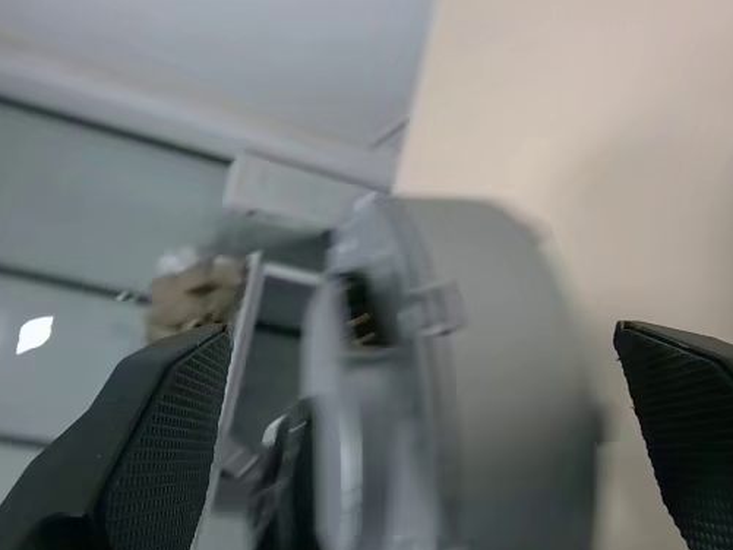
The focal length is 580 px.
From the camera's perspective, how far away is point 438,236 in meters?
0.099

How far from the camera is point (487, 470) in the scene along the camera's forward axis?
3.26 inches

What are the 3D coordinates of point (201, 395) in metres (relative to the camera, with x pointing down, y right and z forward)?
(0.018, -0.025, 0.085)

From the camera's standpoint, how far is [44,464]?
61 mm

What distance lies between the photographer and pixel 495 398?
3.33 inches

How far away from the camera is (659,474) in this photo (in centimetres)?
8.7

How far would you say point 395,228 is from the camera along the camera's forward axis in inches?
4.03

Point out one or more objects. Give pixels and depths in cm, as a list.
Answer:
- assembly (480,411): 8.4 cm

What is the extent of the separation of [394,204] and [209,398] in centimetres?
4.8

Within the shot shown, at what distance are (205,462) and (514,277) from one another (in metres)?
0.057

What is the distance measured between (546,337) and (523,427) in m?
0.015

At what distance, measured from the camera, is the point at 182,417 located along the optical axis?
0.253 ft

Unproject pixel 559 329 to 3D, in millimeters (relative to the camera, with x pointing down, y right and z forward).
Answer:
(9, 31, 92)

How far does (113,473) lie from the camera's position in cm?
5.9
